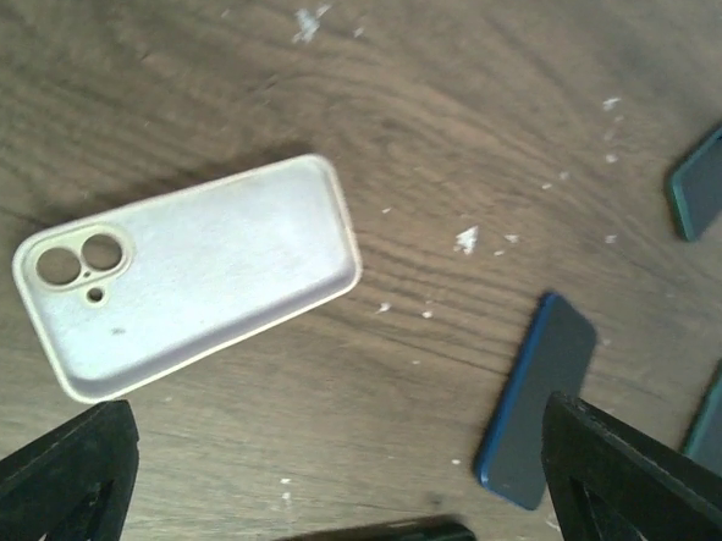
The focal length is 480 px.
* **the white case located at (209, 279) lateral side relative to the gripper:** Left
* **camera range to the white case located at (209, 279):** 23.2 cm
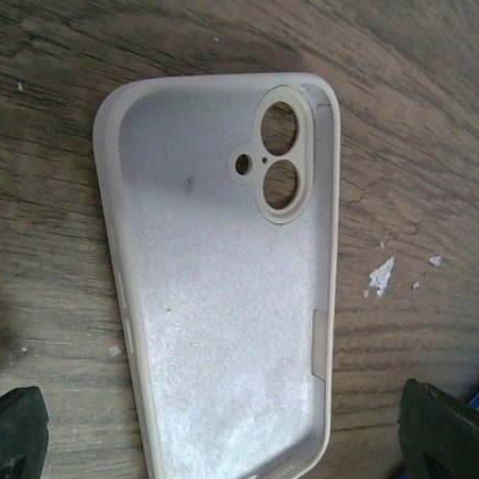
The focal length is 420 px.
* **camera range to the pale phone case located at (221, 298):** 13.7 cm
